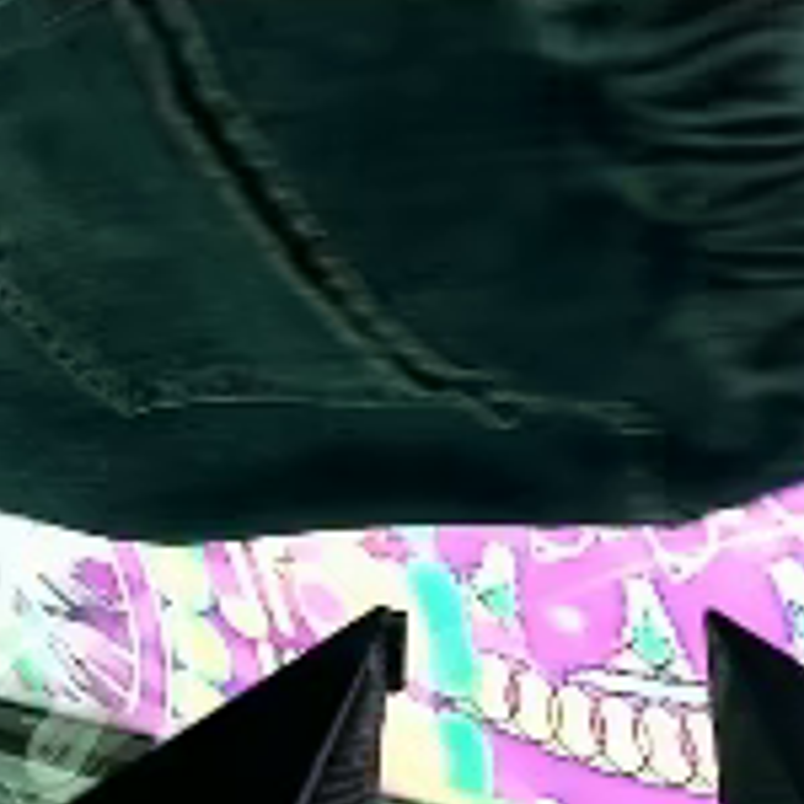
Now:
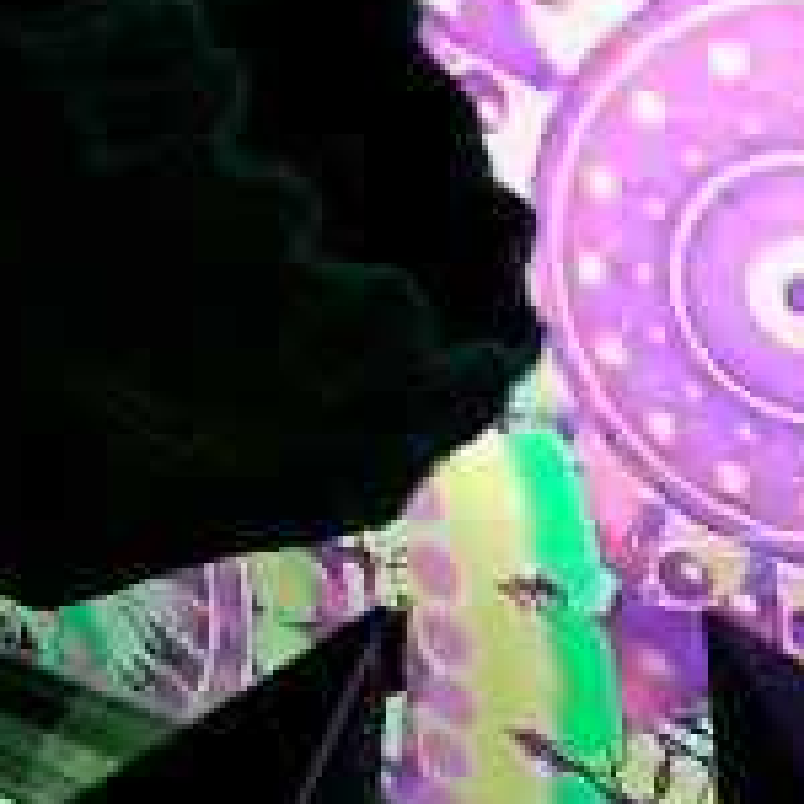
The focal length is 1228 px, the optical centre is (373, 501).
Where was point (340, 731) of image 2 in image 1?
on the gripper
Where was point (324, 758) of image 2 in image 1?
on the gripper
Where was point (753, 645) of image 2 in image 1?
on the gripper
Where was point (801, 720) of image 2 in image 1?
on the gripper
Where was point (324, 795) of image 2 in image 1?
on the gripper
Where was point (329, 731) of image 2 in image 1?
on the gripper
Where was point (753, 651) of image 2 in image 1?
on the gripper
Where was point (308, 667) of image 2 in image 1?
on the gripper
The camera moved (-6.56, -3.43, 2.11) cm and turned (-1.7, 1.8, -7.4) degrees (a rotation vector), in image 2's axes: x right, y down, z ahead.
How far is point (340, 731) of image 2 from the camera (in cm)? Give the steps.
Match in image 1: it moves with the camera, so can't triangulate
Estimated depth: about 13.8 cm
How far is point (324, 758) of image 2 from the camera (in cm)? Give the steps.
Match in image 1: it moves with the camera, so can't triangulate
Estimated depth: about 13.2 cm
